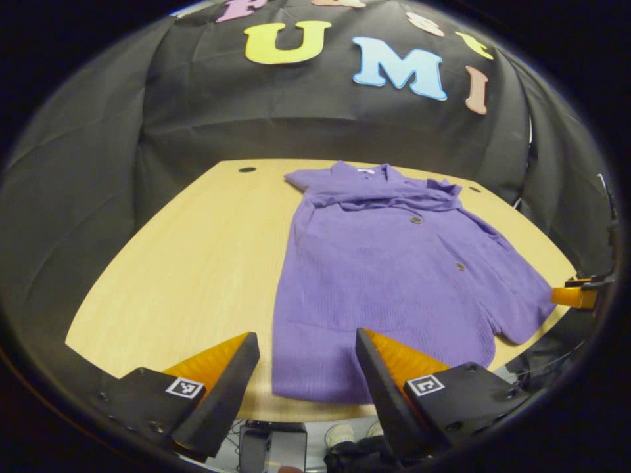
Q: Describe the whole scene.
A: A purple buttoned garment lies spread out on a light wooden table, with black and orange gripper fingers in the foreground. Behind the table hangs a dark cloth decorated with large colorful letters. The view is rounded and dark at the corners, like a fisheye lens.
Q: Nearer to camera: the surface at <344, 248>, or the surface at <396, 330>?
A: the surface at <396, 330>
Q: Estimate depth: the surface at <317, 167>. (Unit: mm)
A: around 693 mm
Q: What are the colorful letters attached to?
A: The dark cloth behind the table
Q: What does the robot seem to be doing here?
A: It seems to be getting ready to handle or fold a piece of clothing.
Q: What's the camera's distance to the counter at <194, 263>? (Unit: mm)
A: around 265 mm
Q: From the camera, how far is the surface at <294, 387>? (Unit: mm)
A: around 134 mm
